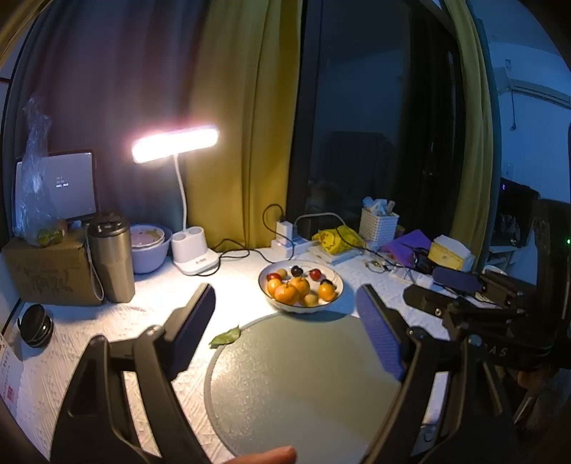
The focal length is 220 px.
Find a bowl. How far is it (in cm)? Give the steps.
Position in the image: (328, 273)
Endpoints: (258, 281), (342, 292)
Span in pixels = sqrt((342 - 258)^2 + (292 - 281)^2) = 85 px
Real span ≈ 17.3 cm
Depth = focal length * real span / span in pixels = 220 * 17.3 / 85 = 44.8 cm
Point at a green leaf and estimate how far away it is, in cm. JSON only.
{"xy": [228, 337], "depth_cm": 30.9}
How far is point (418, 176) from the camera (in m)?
1.007
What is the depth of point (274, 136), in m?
0.490
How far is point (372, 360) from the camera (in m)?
0.277
